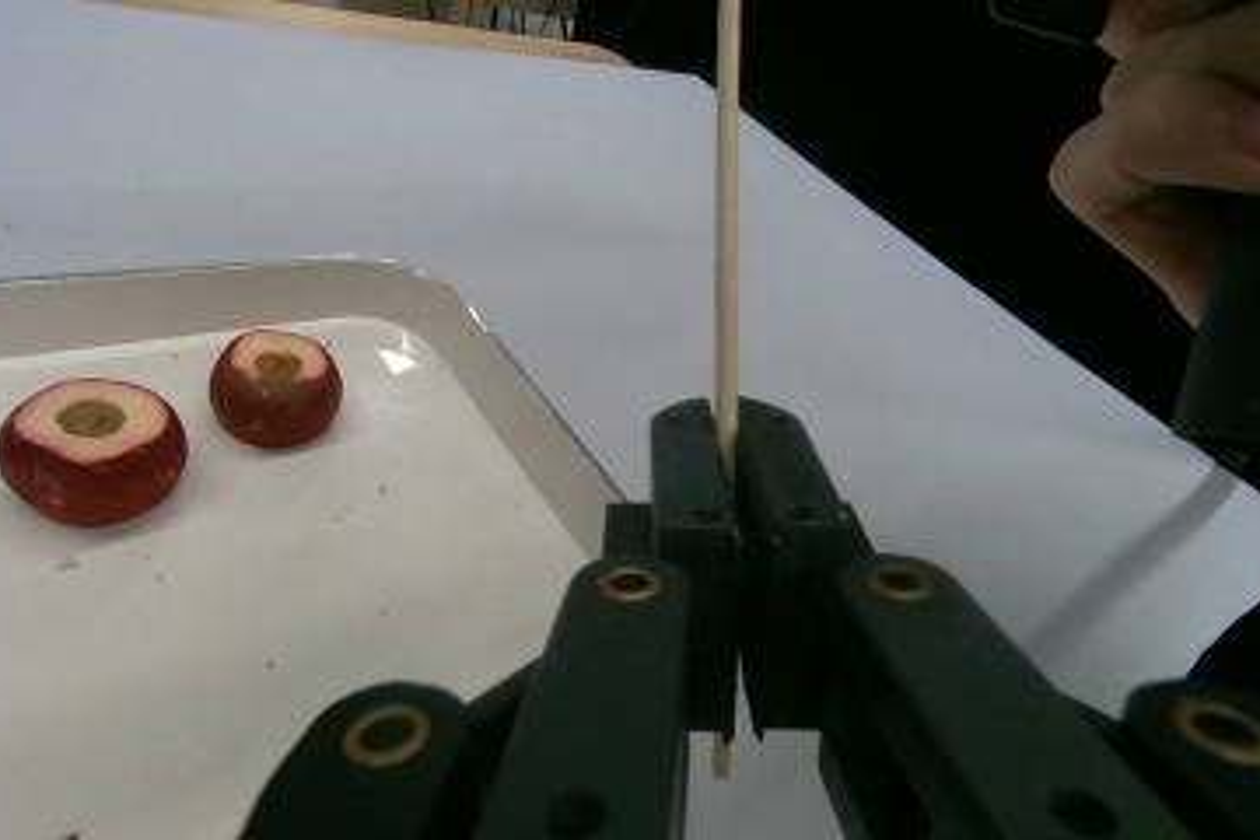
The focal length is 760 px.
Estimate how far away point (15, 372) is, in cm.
17.9
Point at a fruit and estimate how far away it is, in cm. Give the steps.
Location: (92, 439)
Edges: (35, 392), (148, 505)
Size in pixels = √((148 − 35)² + (505 − 392)²) = 160 px
Actual size ≈ 3.1 cm
Depth = focal length × actual size ÷ size in pixels = 760 × 3.1 ÷ 160 = 14.7 cm
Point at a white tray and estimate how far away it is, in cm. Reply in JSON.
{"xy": [127, 656], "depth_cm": 14.1}
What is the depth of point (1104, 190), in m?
0.113
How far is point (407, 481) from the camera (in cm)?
19.4
